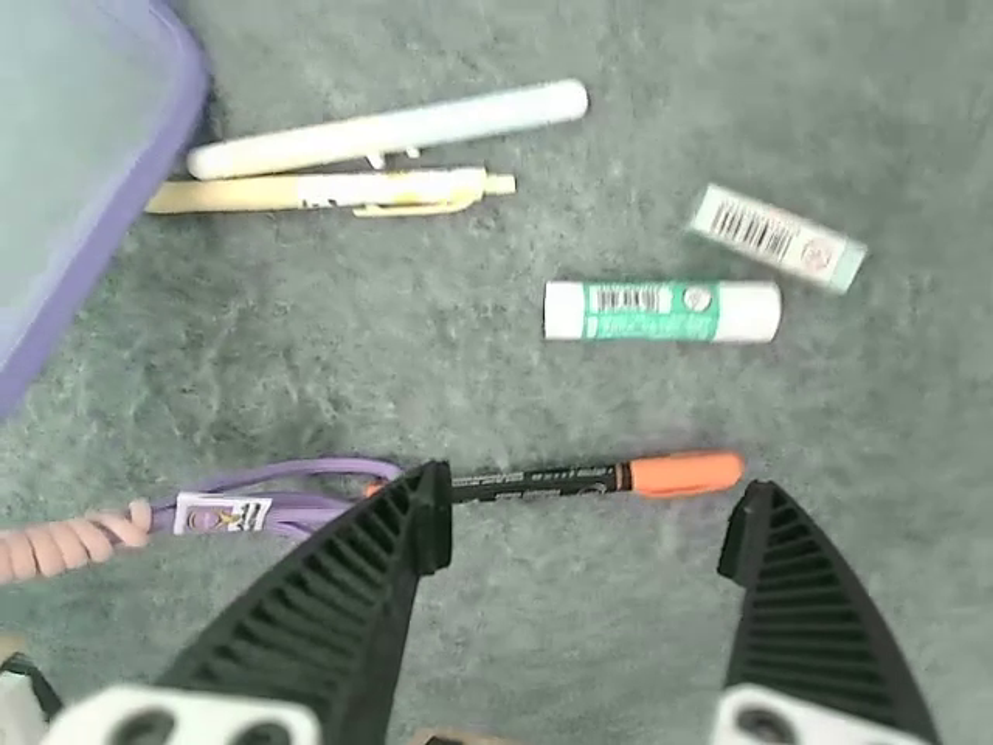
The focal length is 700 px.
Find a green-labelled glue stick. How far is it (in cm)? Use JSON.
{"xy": [663, 308], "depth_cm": 24.3}
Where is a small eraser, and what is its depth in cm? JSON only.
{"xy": [775, 236], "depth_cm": 24.4}
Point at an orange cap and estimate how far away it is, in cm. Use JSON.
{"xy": [686, 474], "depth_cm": 25.7}
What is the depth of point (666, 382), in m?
0.265
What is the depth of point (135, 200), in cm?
23.5
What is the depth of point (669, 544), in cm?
27.2
